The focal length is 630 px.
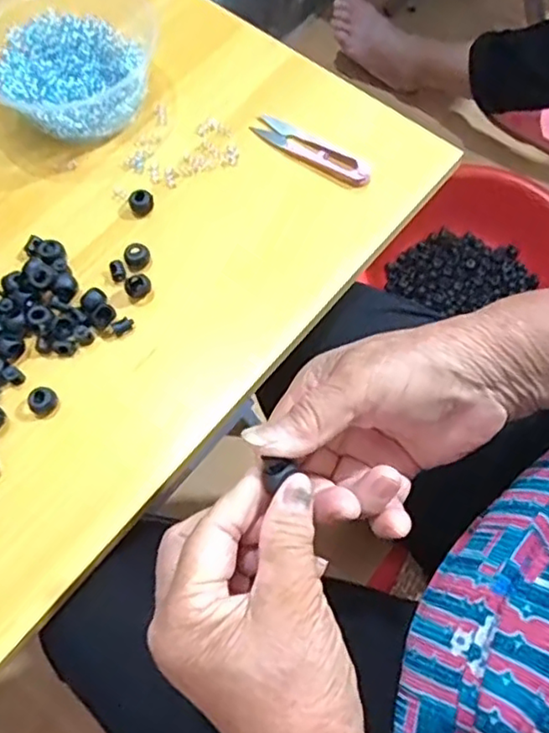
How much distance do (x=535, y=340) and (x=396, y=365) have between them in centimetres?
6.3

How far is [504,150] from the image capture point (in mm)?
1133

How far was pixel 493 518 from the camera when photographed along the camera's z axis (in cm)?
33.9

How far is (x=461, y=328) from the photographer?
27.9cm

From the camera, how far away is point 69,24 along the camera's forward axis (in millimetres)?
501

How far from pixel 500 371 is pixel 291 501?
0.357 feet

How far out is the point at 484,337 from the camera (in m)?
0.274

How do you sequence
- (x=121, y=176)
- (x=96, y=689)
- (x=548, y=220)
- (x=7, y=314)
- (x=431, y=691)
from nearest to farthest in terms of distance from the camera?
(x=431, y=691), (x=96, y=689), (x=7, y=314), (x=121, y=176), (x=548, y=220)

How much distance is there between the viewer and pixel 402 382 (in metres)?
0.266

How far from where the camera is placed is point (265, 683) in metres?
0.229

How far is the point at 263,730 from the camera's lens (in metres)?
0.228

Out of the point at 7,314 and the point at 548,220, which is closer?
the point at 7,314

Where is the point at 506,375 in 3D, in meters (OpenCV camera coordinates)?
(0.104, 0.004, 0.276)

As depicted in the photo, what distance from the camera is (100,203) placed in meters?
0.484

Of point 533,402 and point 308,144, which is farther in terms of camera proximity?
point 308,144

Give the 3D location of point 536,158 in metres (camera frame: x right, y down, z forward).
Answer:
(0.466, -0.368, 1.110)

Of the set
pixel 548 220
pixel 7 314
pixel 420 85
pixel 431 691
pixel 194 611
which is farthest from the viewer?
pixel 420 85

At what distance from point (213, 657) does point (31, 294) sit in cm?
29.1

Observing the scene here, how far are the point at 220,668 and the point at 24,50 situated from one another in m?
0.461

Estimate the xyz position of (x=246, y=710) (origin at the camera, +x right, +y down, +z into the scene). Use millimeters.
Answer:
(-10, 127, 230)

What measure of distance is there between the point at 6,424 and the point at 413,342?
27.6 centimetres

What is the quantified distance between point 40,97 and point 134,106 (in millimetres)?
65

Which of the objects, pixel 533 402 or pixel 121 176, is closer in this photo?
pixel 533 402
